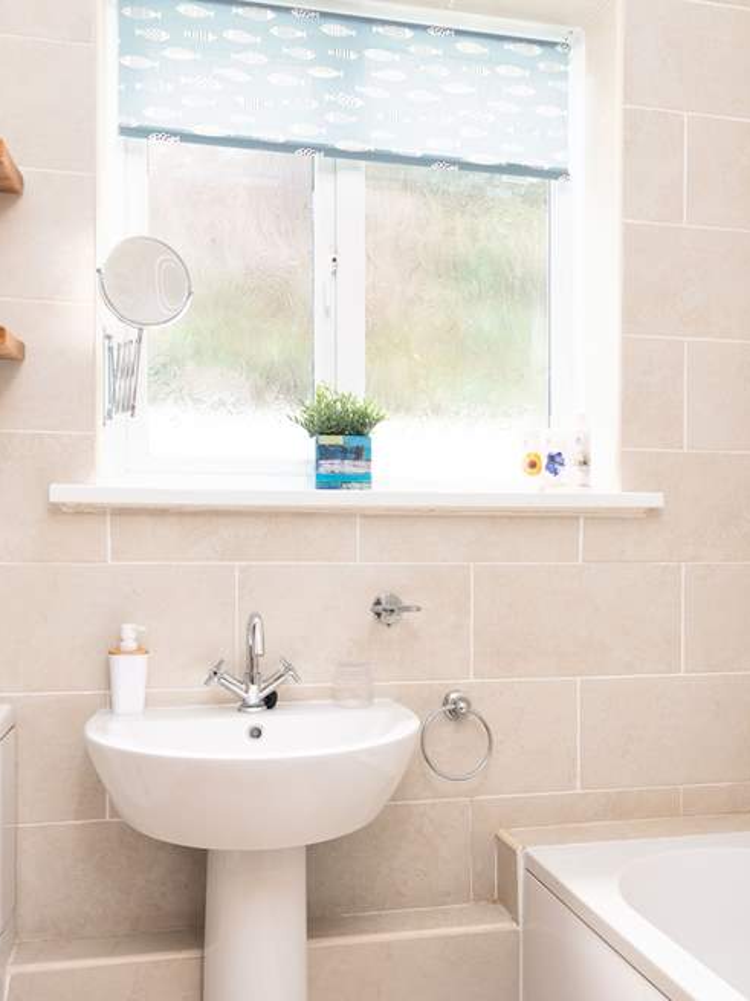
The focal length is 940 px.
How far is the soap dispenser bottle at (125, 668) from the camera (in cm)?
169.3
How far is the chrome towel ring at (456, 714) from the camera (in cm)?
188.1
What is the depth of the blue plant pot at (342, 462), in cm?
188.2
